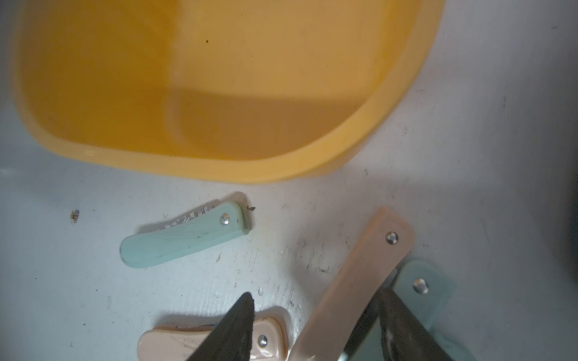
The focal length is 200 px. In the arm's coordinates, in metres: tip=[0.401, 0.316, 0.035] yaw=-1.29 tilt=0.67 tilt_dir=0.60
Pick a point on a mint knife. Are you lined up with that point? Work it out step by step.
Mint knife: at (422, 287)
Where the gripper would land if lowered straight down: (311, 291)
Error right in the image ≈ 0.053 m
Error up in the image ≈ 0.006 m
Image right, in the arm's axes = (cos(yaw), sin(yaw)) = (cos(-1.29), sin(-1.29)) = (0.277, -0.961)
Image up, in the arm's axes = (-sin(yaw), cos(yaw)) = (0.961, 0.277)
Move = error right × image right + error up × image up = 0.053 × (0.277, -0.961) + 0.006 × (0.961, 0.277) = (0.020, -0.049) m
New position = tip + move = (0.401, 0.316) + (0.020, -0.049) = (0.421, 0.267) m
Distance to move = √(0.020² + (-0.049)²) = 0.053 m
Lined up (within 0.02 m)? 0.053 ≥ 0.02, so no
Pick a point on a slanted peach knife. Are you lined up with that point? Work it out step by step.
Slanted peach knife: at (353, 281)
Where the gripper would land if lowered straight down: (311, 291)
Error right in the image ≈ 0.021 m
Error up in the image ≈ 0.008 m
Image right, in the arm's axes = (cos(yaw), sin(yaw)) = (cos(-1.29), sin(-1.29)) = (0.277, -0.961)
Image up, in the arm's axes = (-sin(yaw), cos(yaw)) = (0.961, 0.277)
Move = error right × image right + error up × image up = 0.021 × (0.277, -0.961) + 0.008 × (0.961, 0.277) = (0.014, -0.018) m
New position = tip + move = (0.401, 0.316) + (0.014, -0.018) = (0.415, 0.298) m
Distance to move = √(0.014² + (-0.018)²) = 0.023 m
Lined up (within 0.02 m)? 0.023 ≥ 0.02, so no
